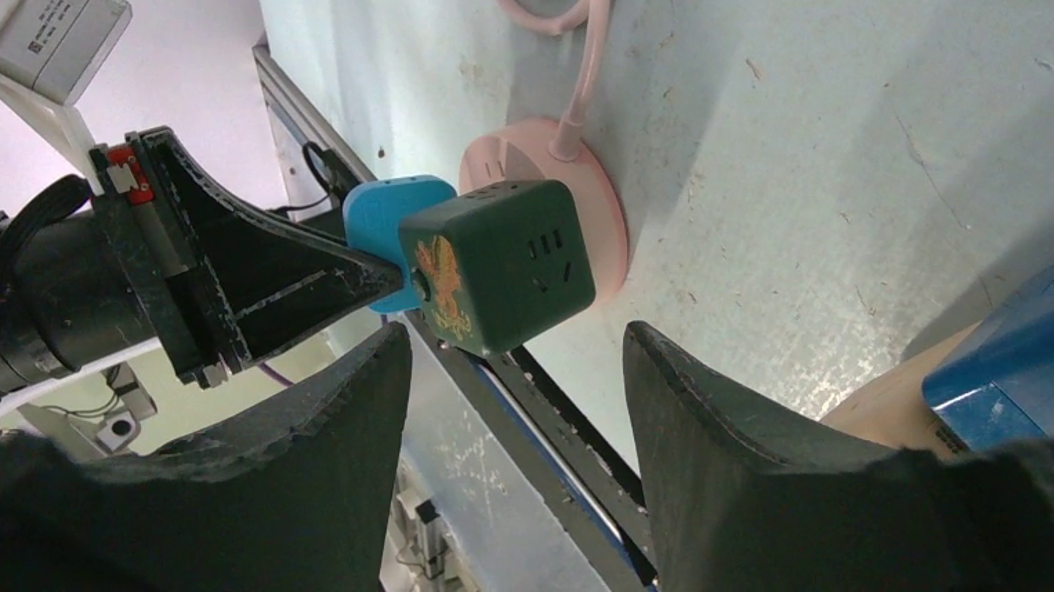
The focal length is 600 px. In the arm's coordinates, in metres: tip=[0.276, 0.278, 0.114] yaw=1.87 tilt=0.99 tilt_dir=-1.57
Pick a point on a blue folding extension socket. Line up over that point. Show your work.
Blue folding extension socket: pixel (1010, 388)
Where the gripper would land: (779, 204)
Gap right in the image ≈ 0.082 m
Gap up in the image ≈ 0.023 m (as if seen from straight overhead; perspective puts the point's pixel below the landing spot)
Image right, in the arm's axes = (cos(yaw), sin(yaw)) = (cos(1.87), sin(1.87)) = (-0.295, 0.956)
Image up, in the arm's axes = (-sin(yaw), cos(yaw)) = (-0.956, -0.295)
Move = gap right * image right + gap up * image up = 0.082 * (-0.295, 0.956) + 0.023 * (-0.956, -0.295) = (-0.046, 0.072) m
Target = tip + move = (0.276, 0.278) + (-0.046, 0.072) = (0.230, 0.350) m
Length of the move = sqrt((-0.046)^2 + 0.072^2) = 0.085 m
Lined up before the move (within 0.02 m)? 0.085 >= 0.02, so no
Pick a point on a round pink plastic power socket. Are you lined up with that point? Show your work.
Round pink plastic power socket: pixel (506, 156)
Where the gripper would land: (779, 204)
Gap right in the image ≈ -0.115 m
Gap up in the image ≈ -0.019 m (as if seen from straight overhead; perspective puts the point's pixel above the landing spot)
Image right, in the arm's axes = (cos(yaw), sin(yaw)) = (cos(1.87), sin(1.87)) = (-0.295, 0.956)
Image up, in the arm's axes = (-sin(yaw), cos(yaw)) = (-0.956, -0.295)
Move = gap right * image right + gap up * image up = -0.115 * (-0.295, 0.956) + (-0.019) * (-0.956, -0.295) = (0.052, -0.104) m
Target = tip + move = (0.276, 0.278) + (0.052, -0.104) = (0.328, 0.174) m
Length of the move = sqrt(0.052^2 + (-0.104)^2) = 0.116 m
Lined up (within 0.02 m)? 0.116 >= 0.02, so no
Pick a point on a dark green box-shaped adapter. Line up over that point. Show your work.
Dark green box-shaped adapter: pixel (493, 246)
Where the gripper would land: (779, 204)
Gap right in the image ≈ -0.060 m
Gap up in the image ≈ -0.020 m
Image right, in the arm's axes = (cos(yaw), sin(yaw)) = (cos(1.87), sin(1.87)) = (-0.295, 0.956)
Image up, in the arm's axes = (-sin(yaw), cos(yaw)) = (-0.956, -0.295)
Move = gap right * image right + gap up * image up = -0.060 * (-0.295, 0.956) + (-0.020) * (-0.956, -0.295) = (0.037, -0.051) m
Target = tip + move = (0.276, 0.278) + (0.037, -0.051) = (0.313, 0.227) m
Length of the move = sqrt(0.037^2 + (-0.051)^2) = 0.063 m
Lined up before the move (within 0.02 m)? 0.063 >= 0.02, so no
